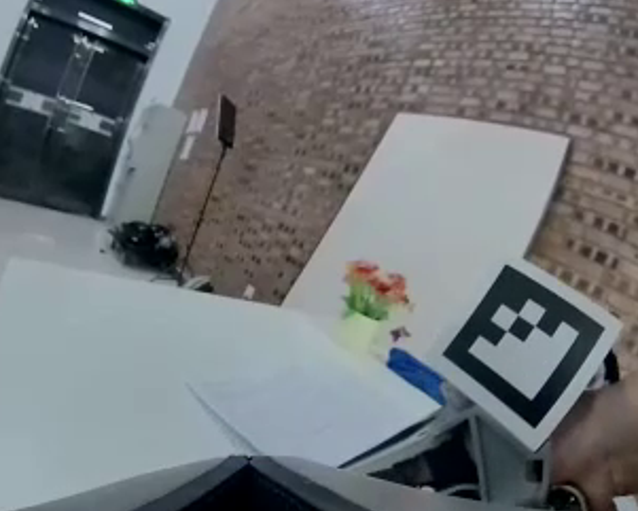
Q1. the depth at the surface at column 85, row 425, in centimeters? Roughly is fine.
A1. About 17 centimeters

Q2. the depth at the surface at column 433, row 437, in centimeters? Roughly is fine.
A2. About 14 centimeters

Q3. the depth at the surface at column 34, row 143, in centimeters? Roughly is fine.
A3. About 328 centimeters

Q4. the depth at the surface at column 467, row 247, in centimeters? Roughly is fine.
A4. About 128 centimeters

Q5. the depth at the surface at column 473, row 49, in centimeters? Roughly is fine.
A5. About 163 centimeters

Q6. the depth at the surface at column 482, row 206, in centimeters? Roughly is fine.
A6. About 132 centimeters

